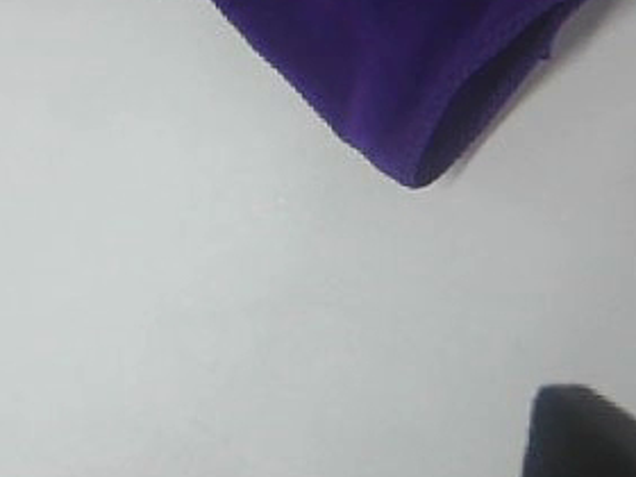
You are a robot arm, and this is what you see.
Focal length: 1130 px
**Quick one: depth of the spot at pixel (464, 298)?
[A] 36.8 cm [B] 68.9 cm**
[A] 36.8 cm

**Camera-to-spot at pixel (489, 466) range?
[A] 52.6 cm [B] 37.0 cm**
[B] 37.0 cm

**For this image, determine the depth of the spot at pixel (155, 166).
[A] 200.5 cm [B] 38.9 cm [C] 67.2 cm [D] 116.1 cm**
[B] 38.9 cm

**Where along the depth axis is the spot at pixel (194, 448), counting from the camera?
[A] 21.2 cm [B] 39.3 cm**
[B] 39.3 cm

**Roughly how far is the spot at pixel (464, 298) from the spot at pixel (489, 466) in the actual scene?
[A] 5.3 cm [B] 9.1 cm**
[A] 5.3 cm

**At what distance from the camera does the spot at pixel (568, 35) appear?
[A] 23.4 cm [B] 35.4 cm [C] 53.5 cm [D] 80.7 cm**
[B] 35.4 cm

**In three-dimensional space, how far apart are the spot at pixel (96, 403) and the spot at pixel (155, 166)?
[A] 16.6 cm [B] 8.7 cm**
[B] 8.7 cm

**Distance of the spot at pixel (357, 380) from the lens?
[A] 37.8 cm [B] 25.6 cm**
[A] 37.8 cm

